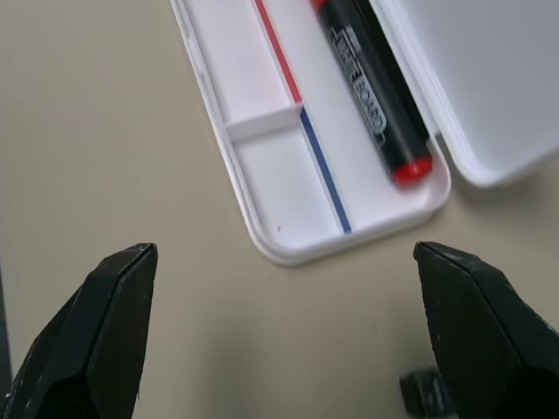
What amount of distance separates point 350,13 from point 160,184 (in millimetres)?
116

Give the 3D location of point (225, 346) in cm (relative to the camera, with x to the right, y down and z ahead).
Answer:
(-2.1, 5.5, 17.6)

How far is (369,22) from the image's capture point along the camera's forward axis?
0.213 metres

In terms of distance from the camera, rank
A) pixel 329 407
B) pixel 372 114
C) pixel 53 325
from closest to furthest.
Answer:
pixel 53 325 → pixel 329 407 → pixel 372 114

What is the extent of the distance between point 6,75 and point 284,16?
0.134 metres

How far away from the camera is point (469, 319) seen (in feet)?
0.314

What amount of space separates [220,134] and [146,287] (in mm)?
106

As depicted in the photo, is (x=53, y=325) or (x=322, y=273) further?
(x=322, y=273)

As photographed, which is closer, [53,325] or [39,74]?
[53,325]

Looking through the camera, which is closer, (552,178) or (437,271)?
(437,271)

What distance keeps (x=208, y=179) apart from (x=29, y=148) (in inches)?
3.22

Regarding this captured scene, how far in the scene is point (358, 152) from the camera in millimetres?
201

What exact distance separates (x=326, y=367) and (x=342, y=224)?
0.191 ft

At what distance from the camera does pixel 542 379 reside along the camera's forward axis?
77 mm

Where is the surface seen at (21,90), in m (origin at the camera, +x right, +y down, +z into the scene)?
(-0.120, -0.055, 0.204)

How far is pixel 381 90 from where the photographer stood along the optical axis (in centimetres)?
19.9

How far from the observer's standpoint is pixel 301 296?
186 mm

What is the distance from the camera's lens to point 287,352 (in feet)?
0.584

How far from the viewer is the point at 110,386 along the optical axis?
0.081 metres

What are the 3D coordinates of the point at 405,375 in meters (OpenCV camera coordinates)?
(0.050, 0.067, 0.180)

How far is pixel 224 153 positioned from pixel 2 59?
117mm

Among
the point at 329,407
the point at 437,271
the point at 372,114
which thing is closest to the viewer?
the point at 437,271

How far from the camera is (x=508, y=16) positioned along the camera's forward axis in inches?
6.48
